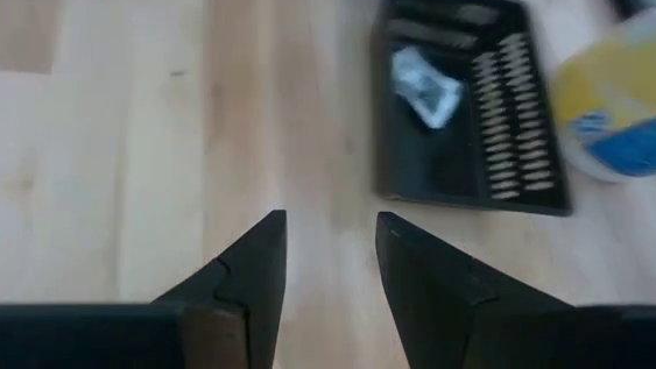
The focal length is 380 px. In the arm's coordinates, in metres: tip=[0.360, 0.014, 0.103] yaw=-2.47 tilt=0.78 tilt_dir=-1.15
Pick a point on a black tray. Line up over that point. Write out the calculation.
Black tray: pixel (463, 164)
Where the gripper would land: (265, 269)
Offset right in the image ≈ 0.137 m
Offset up in the image ≈ 0.076 m
Image right, in the arm's axes = (cos(yaw), sin(yaw)) = (cos(-2.47), sin(-2.47)) = (-0.783, -0.622)
Image up, in the arm's axes = (-sin(yaw), cos(yaw)) = (0.622, -0.783)
Move = offset right × image right + offset up × image up = 0.137 × (-0.783, -0.622) + 0.076 × (0.622, -0.783) = (-0.060, -0.145) m
Goal = tip + move = (0.360, 0.014) + (-0.060, -0.145) = (0.300, -0.131) m
Distance to move = √((-0.060)² + (-0.145)²) = 0.157 m
Lined up before moving (within 0.02 m)? 0.157 ≥ 0.02, so no
